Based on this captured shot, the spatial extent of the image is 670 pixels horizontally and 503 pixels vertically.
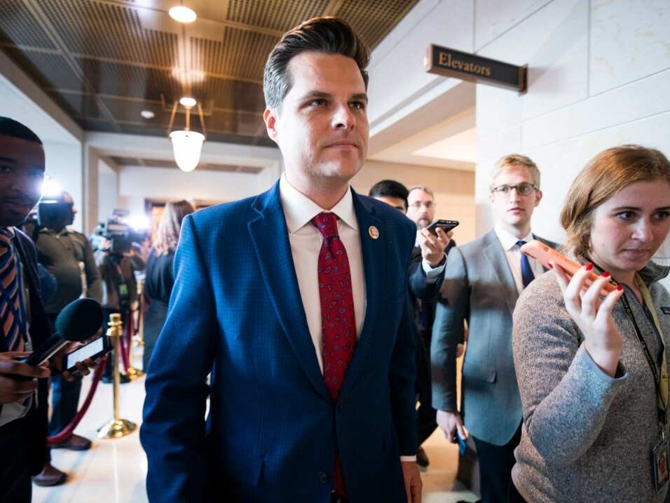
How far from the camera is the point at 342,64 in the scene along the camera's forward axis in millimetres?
1032

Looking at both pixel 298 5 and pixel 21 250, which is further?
pixel 298 5

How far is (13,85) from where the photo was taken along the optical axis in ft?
15.0

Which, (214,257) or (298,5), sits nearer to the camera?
(214,257)

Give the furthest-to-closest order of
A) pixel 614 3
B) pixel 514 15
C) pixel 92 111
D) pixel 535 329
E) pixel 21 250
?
1. pixel 92 111
2. pixel 514 15
3. pixel 614 3
4. pixel 21 250
5. pixel 535 329

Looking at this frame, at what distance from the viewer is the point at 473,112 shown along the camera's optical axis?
4636 mm

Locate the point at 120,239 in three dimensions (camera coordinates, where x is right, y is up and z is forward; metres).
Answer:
(-2.39, 0.13, 4.18)

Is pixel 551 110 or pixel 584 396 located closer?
pixel 584 396

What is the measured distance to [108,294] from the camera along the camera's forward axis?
4028 mm

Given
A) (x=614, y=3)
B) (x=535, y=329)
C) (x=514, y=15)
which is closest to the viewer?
(x=535, y=329)

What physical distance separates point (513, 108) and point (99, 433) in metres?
4.14

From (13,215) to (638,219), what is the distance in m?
2.01

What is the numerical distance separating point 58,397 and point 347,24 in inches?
124

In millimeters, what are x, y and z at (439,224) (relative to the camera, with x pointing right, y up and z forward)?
(481, 123, 1787)

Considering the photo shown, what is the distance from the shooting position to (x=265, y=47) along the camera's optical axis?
4.48 m

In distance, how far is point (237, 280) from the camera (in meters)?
0.97

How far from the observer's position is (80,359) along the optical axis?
1.05 meters

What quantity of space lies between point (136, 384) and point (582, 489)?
14.7 feet

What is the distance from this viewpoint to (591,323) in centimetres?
94

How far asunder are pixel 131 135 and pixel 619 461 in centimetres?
883

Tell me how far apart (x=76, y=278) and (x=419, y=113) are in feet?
12.2

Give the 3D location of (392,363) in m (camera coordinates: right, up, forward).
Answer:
(0.19, -0.37, 1.29)

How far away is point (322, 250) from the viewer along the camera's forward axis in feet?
3.50
